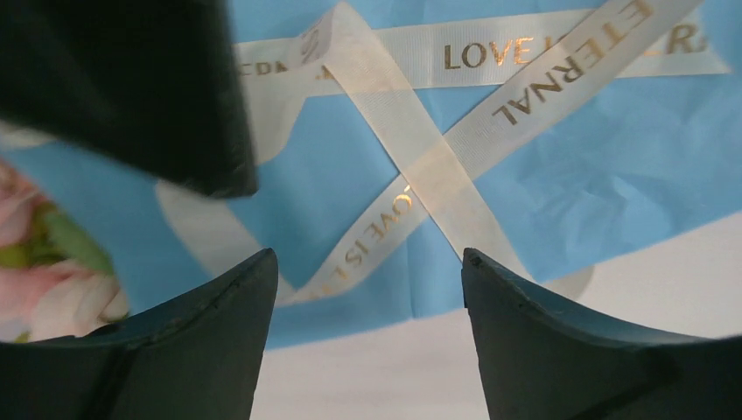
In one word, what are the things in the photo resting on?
Table

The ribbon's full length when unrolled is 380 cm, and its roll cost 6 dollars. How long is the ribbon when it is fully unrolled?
The ribbon is 380 cm long when fully unrolled.

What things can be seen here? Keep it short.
Blue sheet, pale printed ribbon, pink flowers, black gripper parts

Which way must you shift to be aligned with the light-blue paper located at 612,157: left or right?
right

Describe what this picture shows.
Black gripper fingers are held over a blue sheet with a pale ribbon printed in gold letters lying across it, with pink flowers at the left on a white surface.

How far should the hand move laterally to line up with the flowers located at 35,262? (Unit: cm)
left by 17.5

